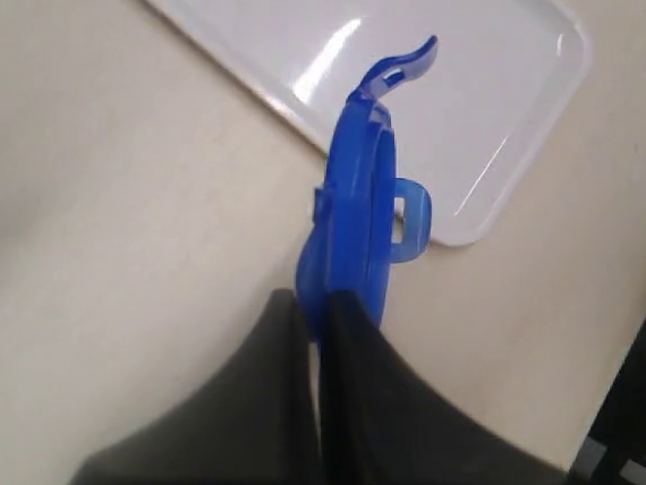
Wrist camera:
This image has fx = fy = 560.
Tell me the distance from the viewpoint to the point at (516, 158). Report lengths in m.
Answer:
0.34
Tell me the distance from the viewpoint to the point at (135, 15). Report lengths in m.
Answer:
0.29
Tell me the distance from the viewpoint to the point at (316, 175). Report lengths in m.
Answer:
0.30
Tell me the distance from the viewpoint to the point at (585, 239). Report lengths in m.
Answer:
0.35
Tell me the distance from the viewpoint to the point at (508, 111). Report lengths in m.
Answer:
0.35
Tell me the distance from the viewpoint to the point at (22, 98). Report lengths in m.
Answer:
0.27
